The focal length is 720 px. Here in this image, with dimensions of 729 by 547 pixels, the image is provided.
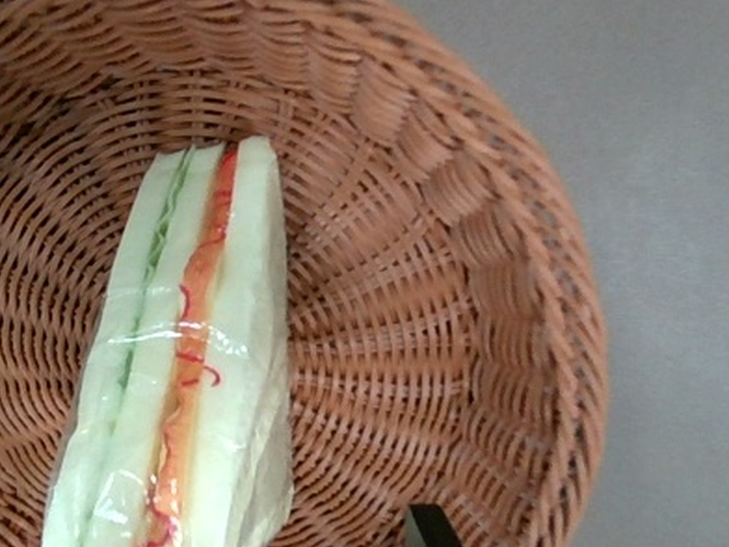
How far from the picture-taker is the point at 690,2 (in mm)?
263

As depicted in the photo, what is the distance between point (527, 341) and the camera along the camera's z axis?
25.1cm

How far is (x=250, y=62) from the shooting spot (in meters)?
0.249

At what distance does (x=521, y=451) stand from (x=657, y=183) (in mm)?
111

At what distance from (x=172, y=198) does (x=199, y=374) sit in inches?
2.55

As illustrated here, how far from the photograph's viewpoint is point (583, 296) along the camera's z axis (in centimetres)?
23.0

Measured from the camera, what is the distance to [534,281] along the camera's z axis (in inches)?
9.20

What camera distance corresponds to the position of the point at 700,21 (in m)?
0.264

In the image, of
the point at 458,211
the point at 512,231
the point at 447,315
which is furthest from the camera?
the point at 447,315

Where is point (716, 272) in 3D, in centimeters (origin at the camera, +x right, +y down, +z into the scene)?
(13.3, 0.0, 28.5)

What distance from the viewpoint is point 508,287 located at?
0.252m

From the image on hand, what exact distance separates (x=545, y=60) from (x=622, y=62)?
1.06 inches

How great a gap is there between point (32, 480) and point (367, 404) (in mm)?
152

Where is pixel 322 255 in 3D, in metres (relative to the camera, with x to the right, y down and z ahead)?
(-0.016, -0.007, 0.271)

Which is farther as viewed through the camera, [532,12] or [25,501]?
[25,501]

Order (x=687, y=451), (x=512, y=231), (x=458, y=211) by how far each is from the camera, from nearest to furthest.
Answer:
1. (x=512, y=231)
2. (x=458, y=211)
3. (x=687, y=451)

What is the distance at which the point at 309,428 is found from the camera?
288 mm

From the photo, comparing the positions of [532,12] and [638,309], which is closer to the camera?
[532,12]

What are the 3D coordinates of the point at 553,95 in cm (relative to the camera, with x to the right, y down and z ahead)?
(6.9, -6.5, 27.1)

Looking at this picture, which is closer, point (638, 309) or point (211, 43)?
point (211, 43)

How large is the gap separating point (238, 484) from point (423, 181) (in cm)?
12.6

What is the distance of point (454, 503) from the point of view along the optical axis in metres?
0.285

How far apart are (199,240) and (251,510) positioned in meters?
0.083
